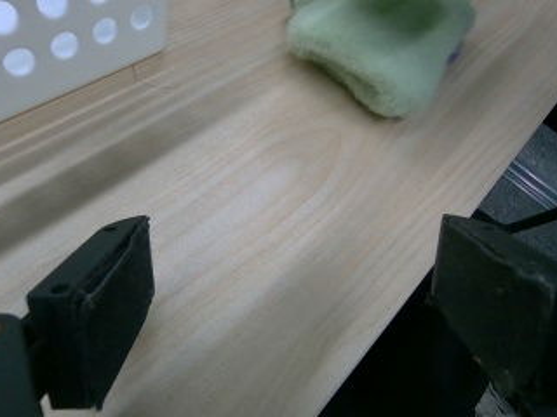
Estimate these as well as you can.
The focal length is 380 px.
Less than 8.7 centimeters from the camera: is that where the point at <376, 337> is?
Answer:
No.
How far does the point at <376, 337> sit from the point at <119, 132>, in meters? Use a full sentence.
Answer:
The 3D distance between the point at <119, 132> and the point at <376, 337> comes to 0.114 meters.
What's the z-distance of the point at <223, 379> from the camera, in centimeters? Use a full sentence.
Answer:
The point at <223, 379> appears at a camera distance of 10.4 centimeters.
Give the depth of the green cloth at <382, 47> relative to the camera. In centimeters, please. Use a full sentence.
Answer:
From the lens, the green cloth at <382, 47> is about 15.7 centimeters away.
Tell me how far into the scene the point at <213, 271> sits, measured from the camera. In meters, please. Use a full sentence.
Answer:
Along the camera's viewing axis, the point at <213, 271> is 0.119 meters out.
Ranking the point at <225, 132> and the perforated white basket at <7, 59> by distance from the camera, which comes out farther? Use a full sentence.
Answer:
In terms of distance to the camera, between the point at <225, 132> and the perforated white basket at <7, 59> the larger belongs to the point at <225, 132>.
